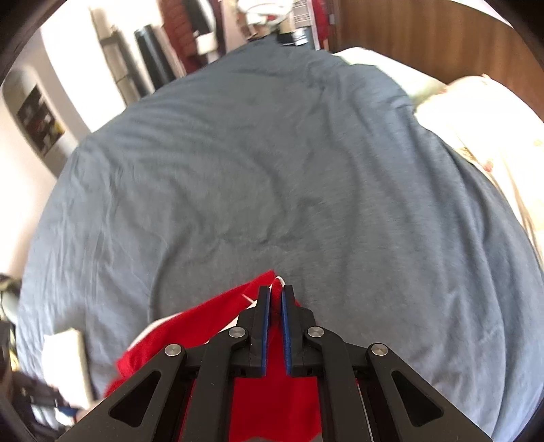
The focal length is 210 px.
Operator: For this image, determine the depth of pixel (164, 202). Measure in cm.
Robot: 34.8
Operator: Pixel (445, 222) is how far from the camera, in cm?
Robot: 22.0
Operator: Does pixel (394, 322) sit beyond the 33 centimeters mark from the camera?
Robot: no
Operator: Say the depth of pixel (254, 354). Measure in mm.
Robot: 67
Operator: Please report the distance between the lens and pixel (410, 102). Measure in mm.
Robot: 327
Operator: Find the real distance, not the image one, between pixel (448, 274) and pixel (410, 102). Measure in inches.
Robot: 15.1
